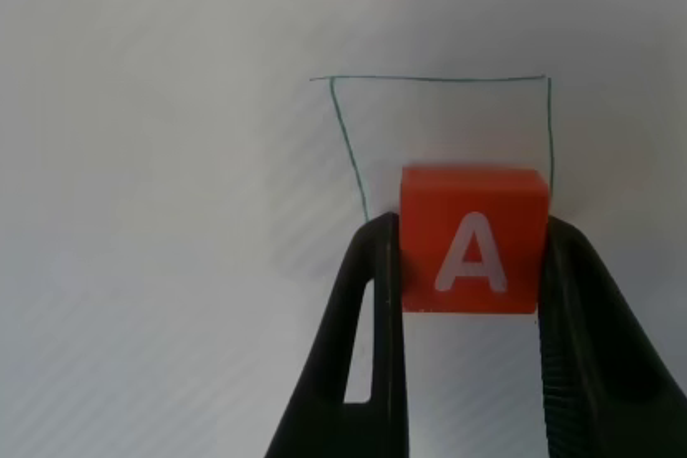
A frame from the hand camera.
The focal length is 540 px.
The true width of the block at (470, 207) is 0.029 metres.
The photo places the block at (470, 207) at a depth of 0.108 metres.
